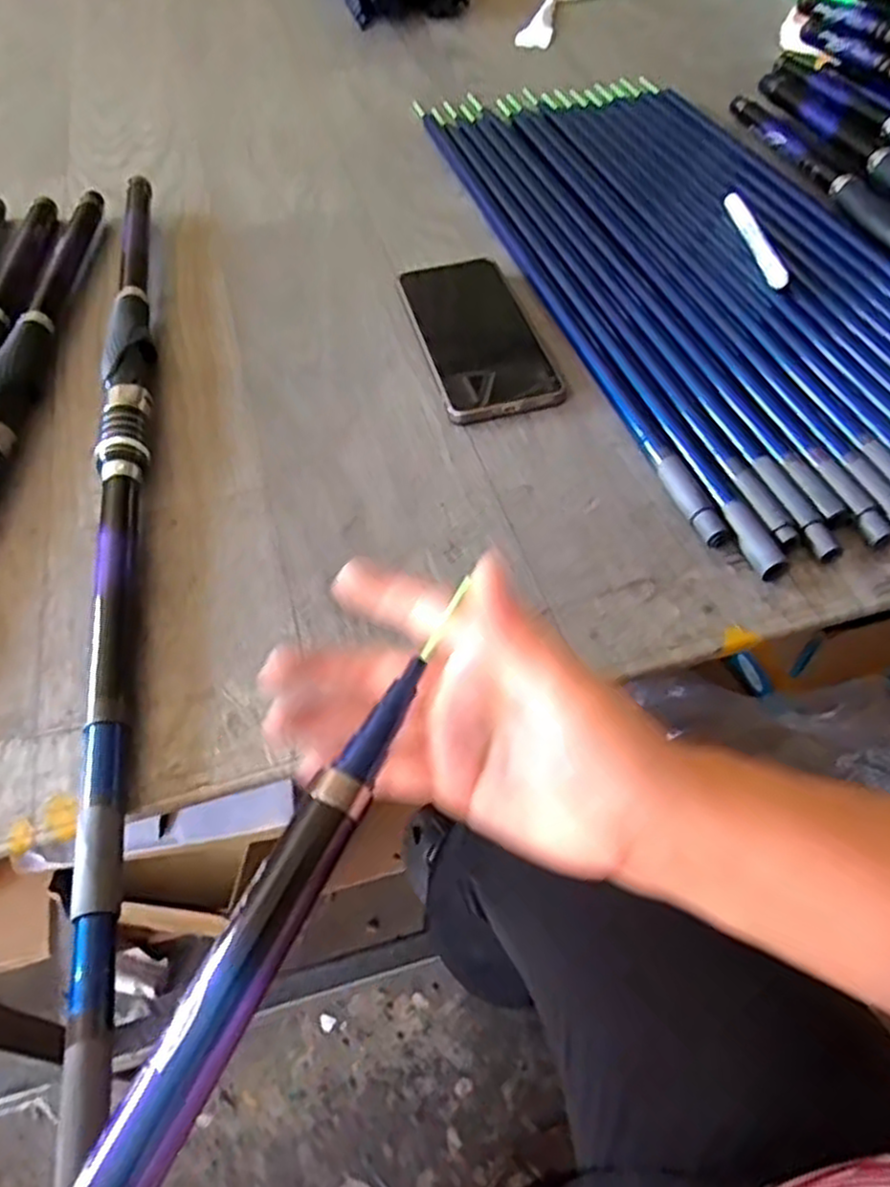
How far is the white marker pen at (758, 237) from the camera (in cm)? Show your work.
Edge pixels: (729, 193), (784, 289)
Actual span parallel to the image plane ≈ 8.1 cm
Span in the image = √((784 − 729)² + (289 − 193)²) = 111 px
Focal length ≈ 760 px
Depth = focal length × actual span ÷ span in the image = 760 × 8.1 ÷ 111 = 55.5 cm
